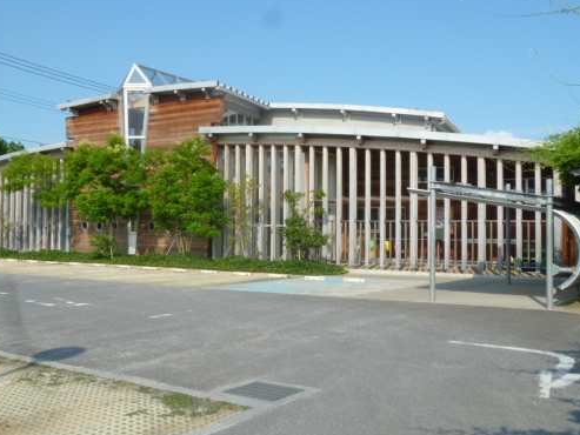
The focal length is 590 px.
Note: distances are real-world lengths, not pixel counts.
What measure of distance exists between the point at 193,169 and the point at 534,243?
14103 millimetres

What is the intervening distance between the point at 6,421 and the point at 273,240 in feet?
66.8

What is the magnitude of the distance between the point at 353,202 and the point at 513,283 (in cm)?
756

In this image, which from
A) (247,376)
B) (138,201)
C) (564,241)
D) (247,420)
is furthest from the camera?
(138,201)

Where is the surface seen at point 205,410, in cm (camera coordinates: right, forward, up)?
(-79, 551, -181)

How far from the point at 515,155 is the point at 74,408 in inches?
737

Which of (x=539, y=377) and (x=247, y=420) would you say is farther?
(x=539, y=377)

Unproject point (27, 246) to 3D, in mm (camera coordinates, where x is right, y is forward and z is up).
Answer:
(-15874, 34976, -1744)

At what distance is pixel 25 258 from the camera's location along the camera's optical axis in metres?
30.9

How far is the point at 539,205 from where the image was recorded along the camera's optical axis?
536 inches

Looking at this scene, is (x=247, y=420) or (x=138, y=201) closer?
(x=247, y=420)

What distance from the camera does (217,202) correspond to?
87.0ft

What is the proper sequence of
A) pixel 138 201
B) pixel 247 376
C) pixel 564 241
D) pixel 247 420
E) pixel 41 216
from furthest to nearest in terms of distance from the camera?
pixel 41 216 > pixel 138 201 > pixel 564 241 > pixel 247 376 > pixel 247 420

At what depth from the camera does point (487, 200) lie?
14056 millimetres

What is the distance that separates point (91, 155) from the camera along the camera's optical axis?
28.2m

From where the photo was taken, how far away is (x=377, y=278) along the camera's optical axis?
21093 millimetres

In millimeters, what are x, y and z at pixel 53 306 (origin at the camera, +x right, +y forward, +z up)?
(-5143, 12634, -1930)

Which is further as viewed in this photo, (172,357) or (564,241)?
(564,241)

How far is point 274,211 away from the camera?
2553 centimetres

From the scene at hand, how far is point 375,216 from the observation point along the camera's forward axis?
1067 inches

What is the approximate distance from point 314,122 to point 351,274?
427 inches

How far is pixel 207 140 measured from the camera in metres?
27.2

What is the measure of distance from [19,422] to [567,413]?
16.3 feet
